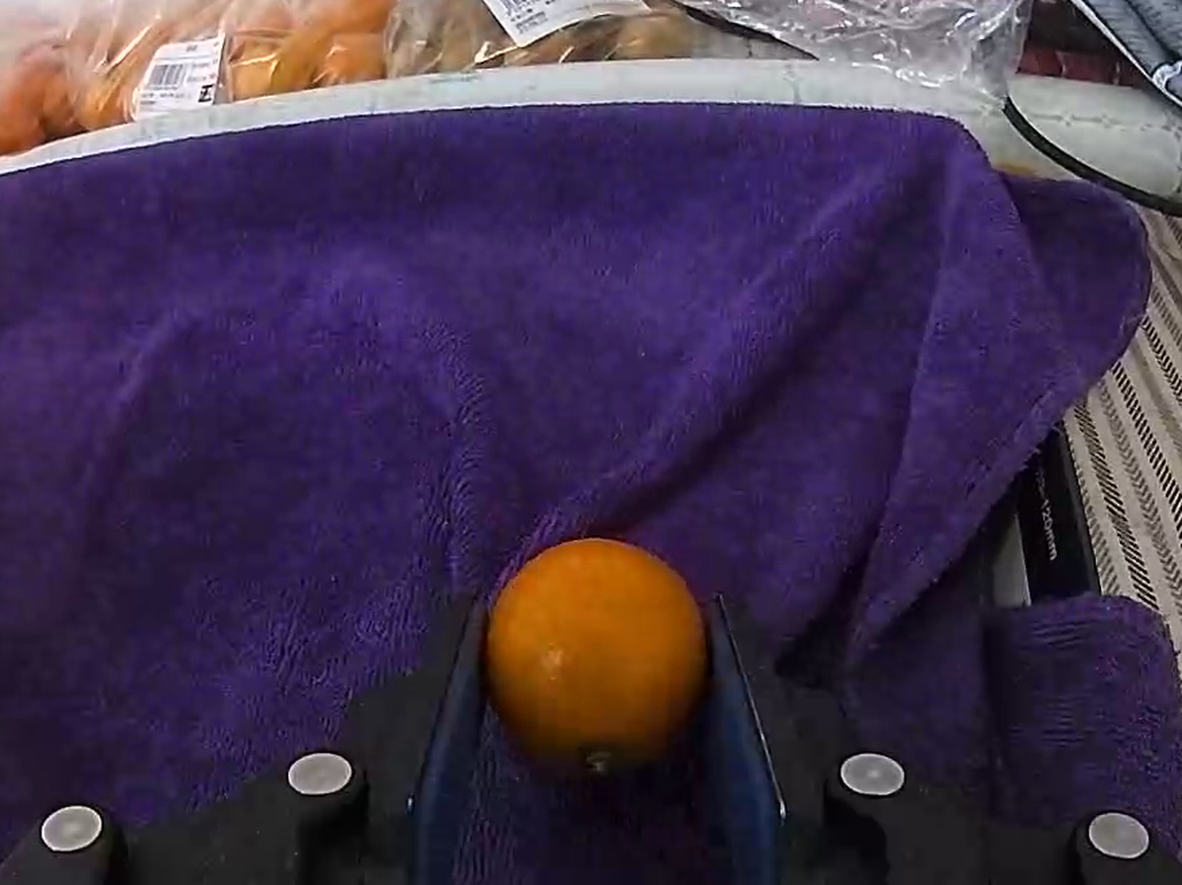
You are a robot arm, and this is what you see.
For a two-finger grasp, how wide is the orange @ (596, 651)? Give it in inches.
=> 1.1 in
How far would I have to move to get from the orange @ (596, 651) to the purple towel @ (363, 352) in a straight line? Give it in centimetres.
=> 11.8 cm
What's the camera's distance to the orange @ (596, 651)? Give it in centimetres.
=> 9.8 cm
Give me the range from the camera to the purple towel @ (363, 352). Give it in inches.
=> 7.6 in
